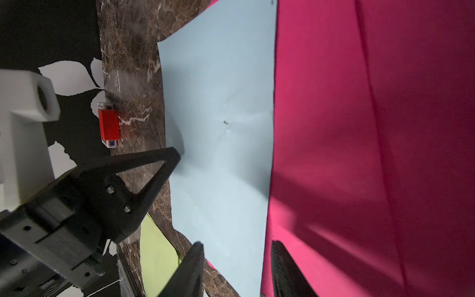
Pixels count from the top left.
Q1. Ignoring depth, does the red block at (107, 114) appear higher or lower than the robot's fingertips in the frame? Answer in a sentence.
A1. In the frame, the red block at (107, 114) appears higher than the robot's fingertips.

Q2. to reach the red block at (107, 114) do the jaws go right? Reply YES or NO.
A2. NO

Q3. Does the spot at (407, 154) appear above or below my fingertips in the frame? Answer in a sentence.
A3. The spot at (407, 154) appears above the fingertips in the frame.

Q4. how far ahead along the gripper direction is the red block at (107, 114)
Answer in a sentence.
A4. The gripper's remaining advance to be level with the red block at (107, 114) is 0.267 meters.

